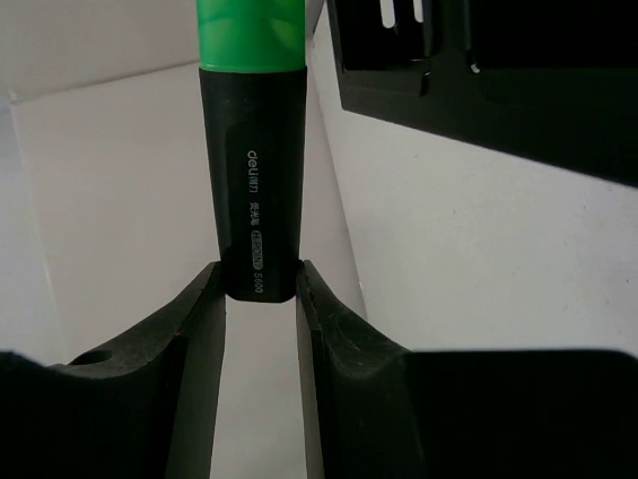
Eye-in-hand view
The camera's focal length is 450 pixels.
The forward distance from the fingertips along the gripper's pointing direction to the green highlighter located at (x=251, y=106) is 1.0 cm.
